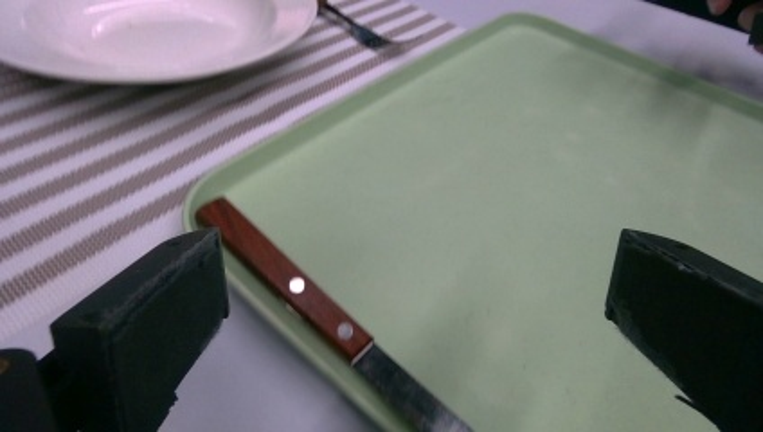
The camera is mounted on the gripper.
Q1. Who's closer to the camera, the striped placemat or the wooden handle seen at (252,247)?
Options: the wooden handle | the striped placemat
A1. the wooden handle

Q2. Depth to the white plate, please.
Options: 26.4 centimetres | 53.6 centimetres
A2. 26.4 centimetres

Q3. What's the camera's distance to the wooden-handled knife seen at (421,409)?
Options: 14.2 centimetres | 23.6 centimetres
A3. 14.2 centimetres

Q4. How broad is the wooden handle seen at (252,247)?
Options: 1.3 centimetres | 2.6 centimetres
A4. 1.3 centimetres

